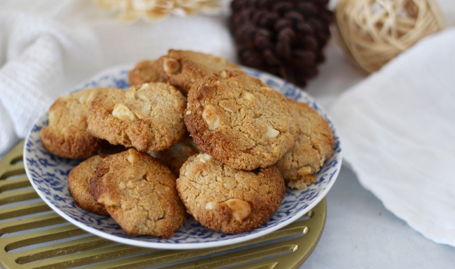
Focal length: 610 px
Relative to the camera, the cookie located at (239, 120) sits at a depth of 36.9 cm.
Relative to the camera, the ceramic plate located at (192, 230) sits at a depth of 36.4 cm.
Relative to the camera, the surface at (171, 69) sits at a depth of 41.1 cm.
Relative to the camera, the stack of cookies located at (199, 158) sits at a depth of 37.0 cm.
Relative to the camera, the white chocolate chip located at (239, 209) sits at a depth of 34.7 cm.
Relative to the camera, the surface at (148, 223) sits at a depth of 34.9 cm.
